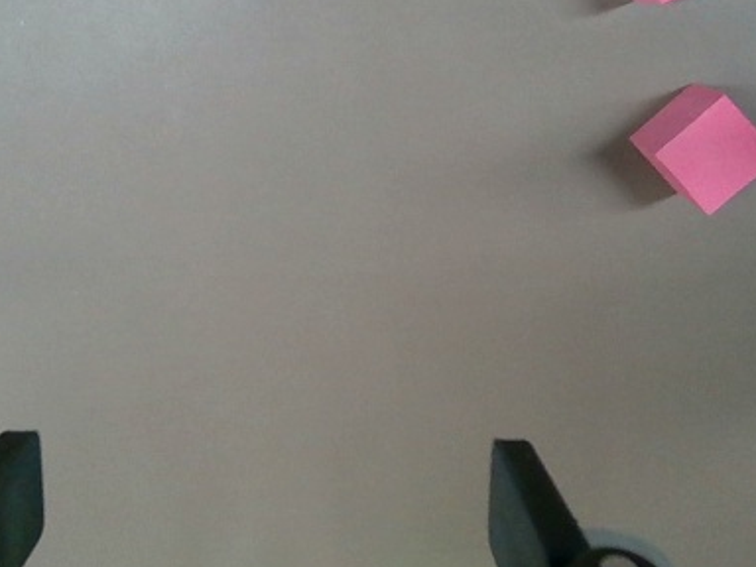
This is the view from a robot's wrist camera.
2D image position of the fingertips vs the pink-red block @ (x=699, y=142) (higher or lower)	lower
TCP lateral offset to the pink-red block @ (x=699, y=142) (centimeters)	right by 26.8
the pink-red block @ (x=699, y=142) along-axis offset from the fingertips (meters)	0.352
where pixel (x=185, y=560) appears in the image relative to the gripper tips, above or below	below
